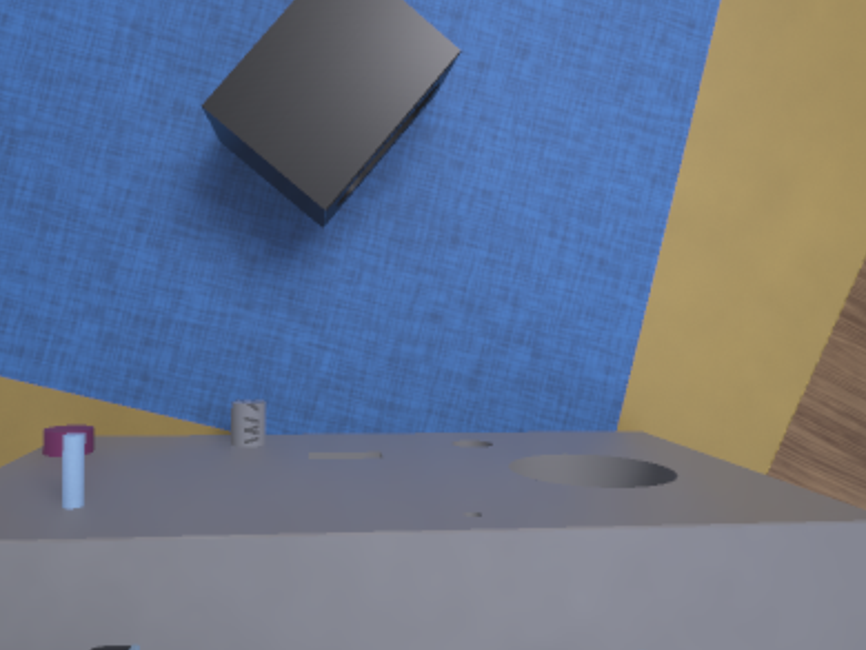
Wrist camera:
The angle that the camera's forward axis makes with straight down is 10 degrees.
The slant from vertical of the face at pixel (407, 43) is 90 degrees.
